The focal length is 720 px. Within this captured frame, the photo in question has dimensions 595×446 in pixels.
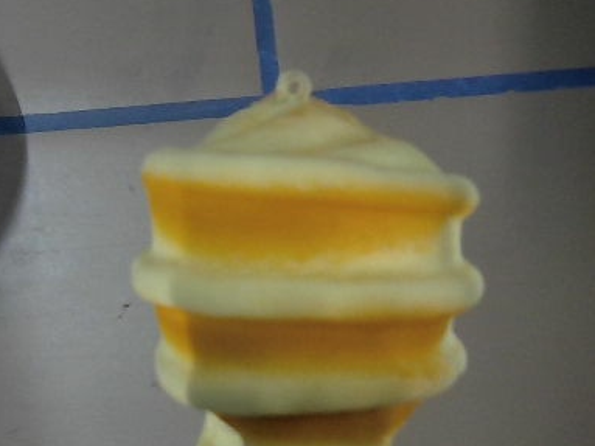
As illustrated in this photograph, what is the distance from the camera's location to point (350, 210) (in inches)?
4.68

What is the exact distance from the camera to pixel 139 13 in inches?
14.43

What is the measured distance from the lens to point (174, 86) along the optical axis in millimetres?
377

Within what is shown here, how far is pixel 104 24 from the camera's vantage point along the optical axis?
0.368 m

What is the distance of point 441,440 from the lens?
439 mm

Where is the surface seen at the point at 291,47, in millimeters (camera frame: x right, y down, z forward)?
(-3, -91, 372)

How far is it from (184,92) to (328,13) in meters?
0.085

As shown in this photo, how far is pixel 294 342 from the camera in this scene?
0.122 meters

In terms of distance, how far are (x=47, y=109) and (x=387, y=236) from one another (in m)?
0.306

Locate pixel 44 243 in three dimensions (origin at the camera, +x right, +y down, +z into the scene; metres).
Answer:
(-0.144, 0.012, 0.403)

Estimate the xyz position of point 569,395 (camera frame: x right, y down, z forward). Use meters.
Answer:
(0.156, 0.099, 0.430)

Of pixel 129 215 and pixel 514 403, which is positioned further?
pixel 514 403

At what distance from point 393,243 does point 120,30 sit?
289 mm

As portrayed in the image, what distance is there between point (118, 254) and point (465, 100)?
206 millimetres

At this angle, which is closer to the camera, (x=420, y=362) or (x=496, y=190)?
(x=420, y=362)

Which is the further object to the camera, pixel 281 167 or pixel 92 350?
pixel 92 350

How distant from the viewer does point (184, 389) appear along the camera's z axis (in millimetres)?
126

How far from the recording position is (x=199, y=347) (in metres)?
0.124

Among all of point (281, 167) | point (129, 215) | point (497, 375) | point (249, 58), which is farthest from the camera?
point (497, 375)

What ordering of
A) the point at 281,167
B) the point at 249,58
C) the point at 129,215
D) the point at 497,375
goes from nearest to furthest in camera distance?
the point at 281,167, the point at 249,58, the point at 129,215, the point at 497,375

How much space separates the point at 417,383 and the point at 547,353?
32.2 centimetres

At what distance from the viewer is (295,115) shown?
12.8 centimetres

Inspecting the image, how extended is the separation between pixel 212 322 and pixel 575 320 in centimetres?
34.2
